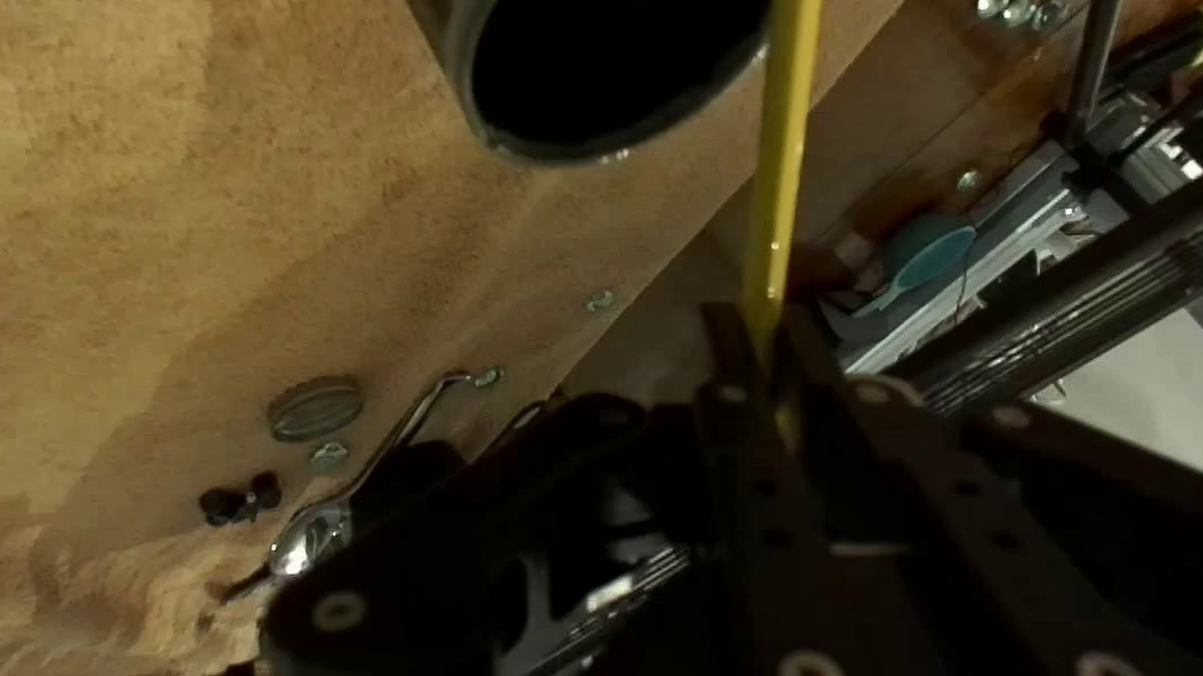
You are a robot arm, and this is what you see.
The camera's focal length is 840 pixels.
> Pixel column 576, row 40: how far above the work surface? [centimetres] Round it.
6 cm
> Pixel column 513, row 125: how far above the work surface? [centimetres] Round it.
8 cm
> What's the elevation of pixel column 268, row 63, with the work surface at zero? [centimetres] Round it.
0 cm
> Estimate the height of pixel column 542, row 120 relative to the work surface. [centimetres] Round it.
8 cm
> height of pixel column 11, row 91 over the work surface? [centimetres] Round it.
0 cm
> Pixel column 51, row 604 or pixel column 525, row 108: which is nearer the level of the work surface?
pixel column 51, row 604
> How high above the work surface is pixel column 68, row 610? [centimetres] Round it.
2 cm
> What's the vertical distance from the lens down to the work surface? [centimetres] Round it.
18 cm
